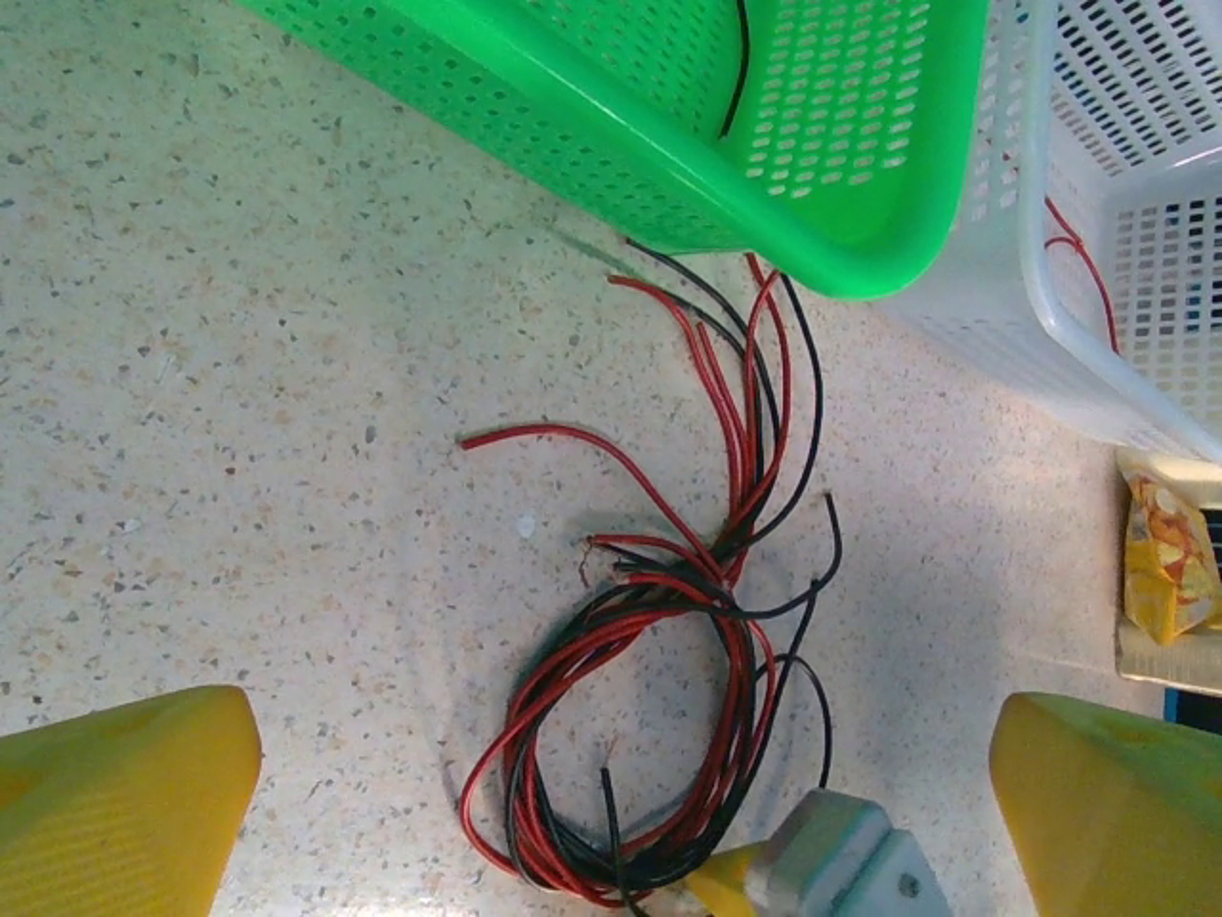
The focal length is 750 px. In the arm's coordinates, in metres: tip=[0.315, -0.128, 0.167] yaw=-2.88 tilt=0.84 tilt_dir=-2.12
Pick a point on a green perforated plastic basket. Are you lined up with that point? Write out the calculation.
Green perforated plastic basket: pixel (860, 249)
Where the gripper would land, going straight down: (288, 602)
Error right in the picture ~ 0.143 m
Error up in the picture ~ 0.109 m
Picture right, in the arm's axes = (cos(yaw), sin(yaw)) = (cos(-2.88), sin(-2.88)) = (-0.966, -0.259)
Picture up, in the arm's axes = (-sin(yaw), cos(yaw)) = (0.259, -0.966)
Move = error right * picture right + error up * picture up = 0.143 * (-0.966, -0.259) + 0.109 * (0.259, -0.966) = (-0.110, -0.142) m
Goal = tip + move = (0.315, -0.128) + (-0.110, -0.142) = (0.205, -0.270) m
Distance to move = sqrt((-0.110)**2 + (-0.142)**2) = 0.180 m
Lined up (within 0.02 m)? 0.180 >= 0.02, so no
